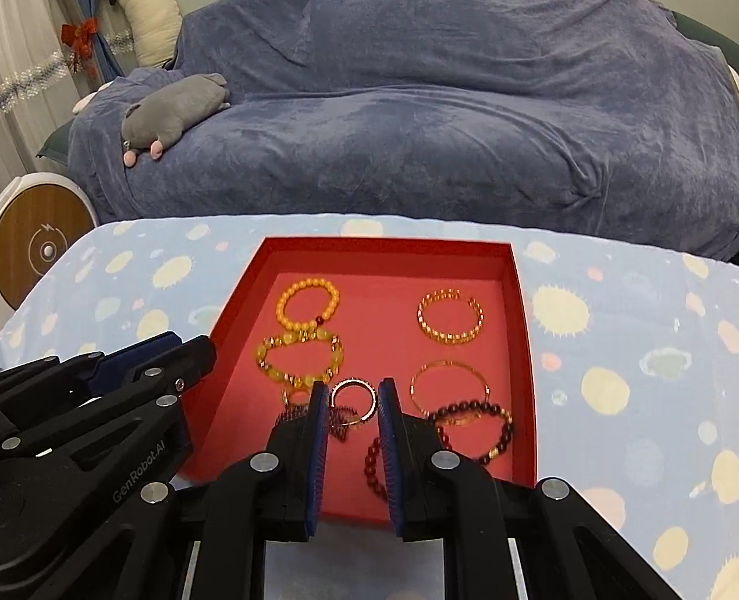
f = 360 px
* **proximity winner the point at [373, 539] vs the point at [130, 232]:** point at [373, 539]
* **dist the point at [130, 232] to the point at [373, 539] (centimeters):** 58.6
* **distance camera to the point at [333, 315] (centimeters):** 33.2
* **depth reading for the point at [157, 202] (centimeters):** 93.6
* **excess range of the point at [620, 90] relative to the point at [336, 230] (centimeters):** 32.7
